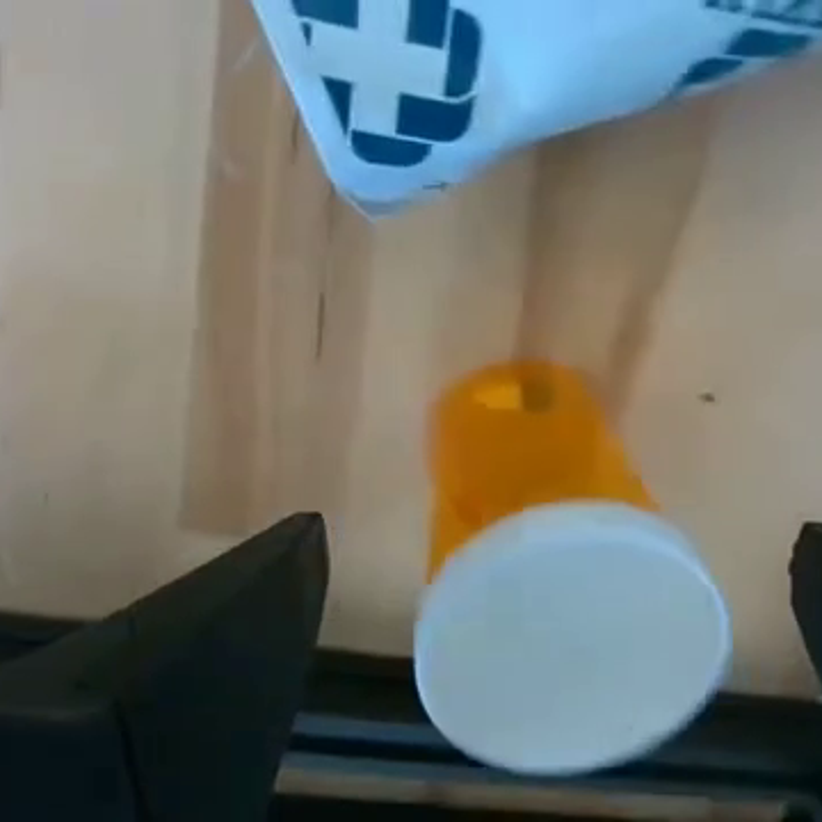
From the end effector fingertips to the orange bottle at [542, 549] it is 0.6 cm.
